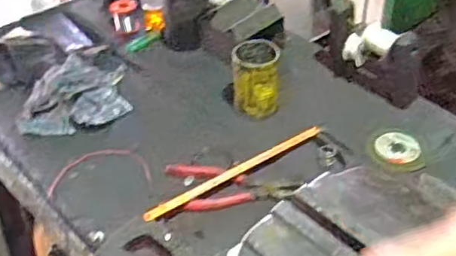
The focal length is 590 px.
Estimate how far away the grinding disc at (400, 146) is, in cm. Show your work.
Endpoints: (372, 148), (421, 148)
True size ≈ 7.7 cm
Apparent size = 421 − 372 = 49 px
Depth = focal length × true size / apparent size = 590 × 7.7 / 49 = 92.7 cm
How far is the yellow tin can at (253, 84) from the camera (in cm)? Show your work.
Endpoints: (256, 39), (256, 118)
True size ≈ 13.3 cm
Apparent size = 118 − 39 = 79 px
Depth = focal length × true size / apparent size = 590 × 13.3 / 79 = 99.3 cm
